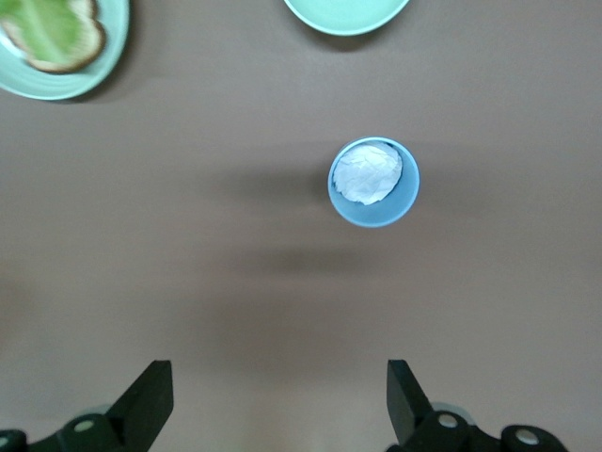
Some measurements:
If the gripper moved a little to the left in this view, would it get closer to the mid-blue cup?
No
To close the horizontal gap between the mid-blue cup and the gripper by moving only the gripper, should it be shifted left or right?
Right
